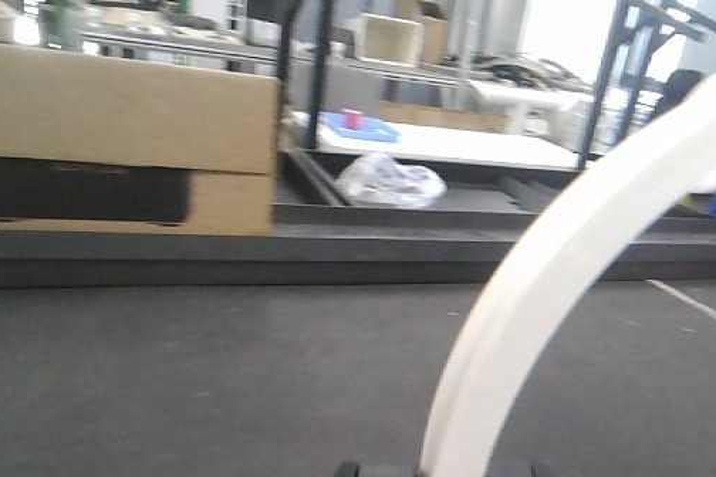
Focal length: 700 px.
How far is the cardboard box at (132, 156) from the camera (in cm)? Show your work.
True size ≈ 21.7 cm
Endpoints: (130, 230), (135, 61)
Size in pixels = √((135 − 130)² + (230 − 61)²) = 169 px
Distance = focal length × true size ÷ size in pixels = 700 × 21.7 ÷ 169 = 89.9 cm
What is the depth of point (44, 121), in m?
0.86
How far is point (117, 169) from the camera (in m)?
0.91
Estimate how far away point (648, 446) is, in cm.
79.0
